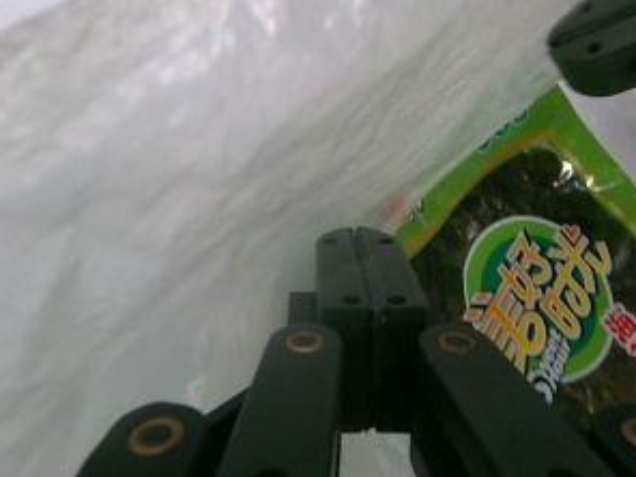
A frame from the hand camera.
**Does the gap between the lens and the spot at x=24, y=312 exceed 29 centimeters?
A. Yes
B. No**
B. No

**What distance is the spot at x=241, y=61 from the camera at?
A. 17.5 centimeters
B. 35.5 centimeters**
A. 17.5 centimeters

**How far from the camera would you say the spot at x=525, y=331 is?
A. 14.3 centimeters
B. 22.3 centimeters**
A. 14.3 centimeters

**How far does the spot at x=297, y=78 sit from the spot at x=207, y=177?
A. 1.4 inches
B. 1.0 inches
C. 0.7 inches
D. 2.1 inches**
D. 2.1 inches

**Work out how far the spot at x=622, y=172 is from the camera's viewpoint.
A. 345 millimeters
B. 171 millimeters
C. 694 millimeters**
B. 171 millimeters

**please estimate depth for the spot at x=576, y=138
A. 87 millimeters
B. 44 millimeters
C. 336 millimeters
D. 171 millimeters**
D. 171 millimeters

